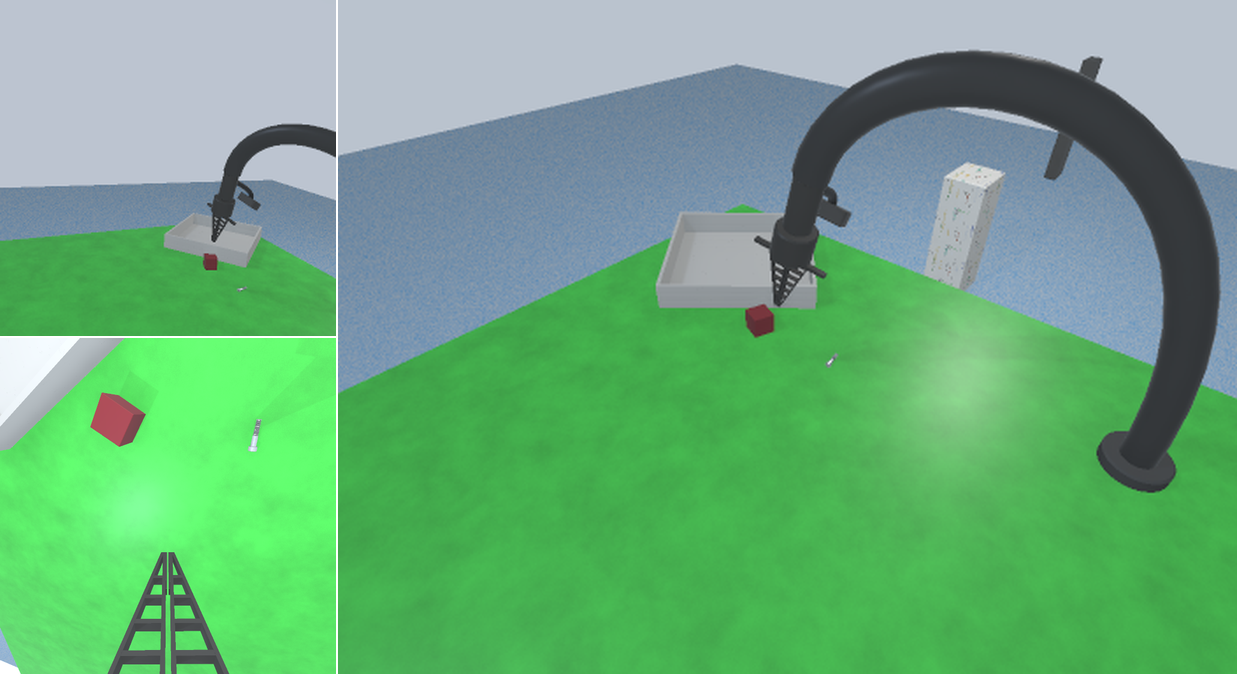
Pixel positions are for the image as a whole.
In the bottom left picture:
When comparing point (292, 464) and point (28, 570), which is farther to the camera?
point (28, 570)

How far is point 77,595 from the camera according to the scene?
42.8 centimetres

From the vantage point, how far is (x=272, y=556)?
270 millimetres

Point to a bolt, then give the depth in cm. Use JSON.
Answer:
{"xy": [255, 437], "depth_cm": 20.3}

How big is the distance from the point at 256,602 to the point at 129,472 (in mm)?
291

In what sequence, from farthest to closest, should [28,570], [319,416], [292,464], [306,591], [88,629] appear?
1. [88,629]
2. [28,570]
3. [306,591]
4. [292,464]
5. [319,416]

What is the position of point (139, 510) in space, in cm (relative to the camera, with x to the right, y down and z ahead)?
(-4.4, 0.7, 28.8)

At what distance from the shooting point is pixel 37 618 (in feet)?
1.72

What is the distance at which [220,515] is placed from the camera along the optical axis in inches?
10.24

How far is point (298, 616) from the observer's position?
306mm

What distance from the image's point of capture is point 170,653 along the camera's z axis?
44.4 centimetres

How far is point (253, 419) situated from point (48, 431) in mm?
267

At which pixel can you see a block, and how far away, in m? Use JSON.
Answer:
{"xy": [117, 419], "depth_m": 0.198}

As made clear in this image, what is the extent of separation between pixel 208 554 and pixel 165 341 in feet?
0.89

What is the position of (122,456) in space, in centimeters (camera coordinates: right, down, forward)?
(-6.1, -6.6, 25.7)

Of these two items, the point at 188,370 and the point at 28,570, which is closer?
the point at 188,370

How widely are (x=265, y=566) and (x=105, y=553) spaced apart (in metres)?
0.27

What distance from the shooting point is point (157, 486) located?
26.4cm

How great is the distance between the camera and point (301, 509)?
232 mm
